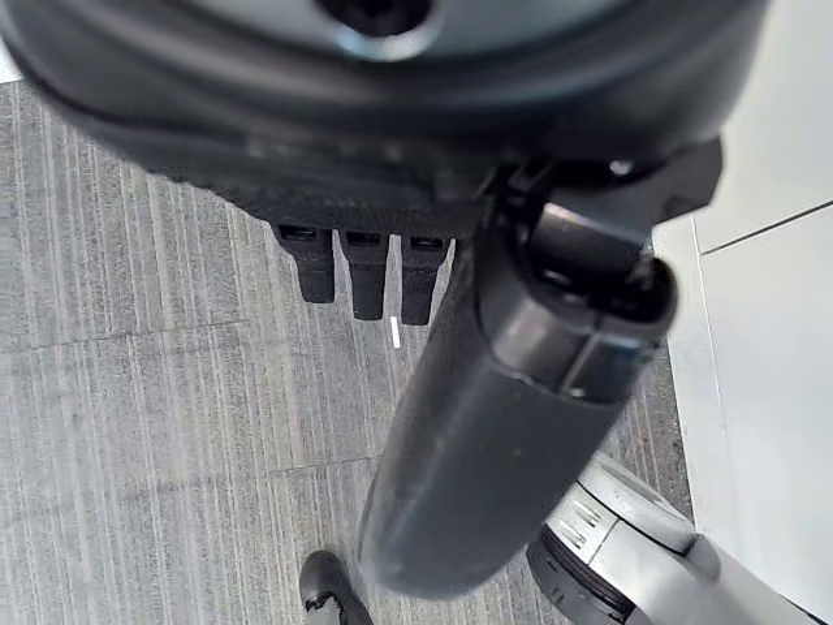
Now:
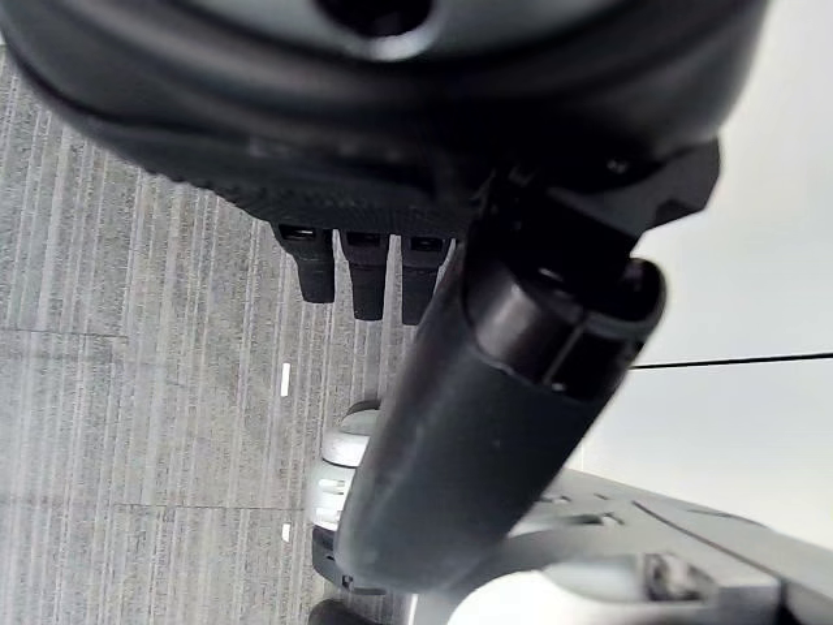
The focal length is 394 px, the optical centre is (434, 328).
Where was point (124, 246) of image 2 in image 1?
[224, 237]
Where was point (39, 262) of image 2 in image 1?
[153, 267]
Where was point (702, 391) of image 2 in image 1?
out of view
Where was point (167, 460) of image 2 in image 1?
[308, 424]
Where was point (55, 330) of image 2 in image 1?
[182, 326]
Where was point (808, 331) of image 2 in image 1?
out of view
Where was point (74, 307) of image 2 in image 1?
[195, 302]
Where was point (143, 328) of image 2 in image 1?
[260, 309]
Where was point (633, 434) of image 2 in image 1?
[776, 295]
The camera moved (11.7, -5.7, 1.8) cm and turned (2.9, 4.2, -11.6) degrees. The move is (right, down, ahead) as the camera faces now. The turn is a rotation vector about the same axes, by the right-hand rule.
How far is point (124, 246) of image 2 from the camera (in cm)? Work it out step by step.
Same point in image 1: (224, 237)
Lens distortion: small
With the camera's turn undone = (224, 237) rotated by (-2.9, -4.2, 11.6) degrees = (210, 210)
Disparity in x = 210 - 124 = 86 px
Pixels from centre = 210 - 434 = -224 px
Depth = (focal length · move right - pixels from centre · move ahead) / disparity = (394 · 11.7 - (-224) · 1.8) / 86 = (4609.8 - (-403.2)) / 86 = 5013 / 86 = 58.3 cm
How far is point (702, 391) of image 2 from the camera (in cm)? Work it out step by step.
Same point in image 1: out of view, so can't triangulate
Estimated depth ≈ 33.3 cm
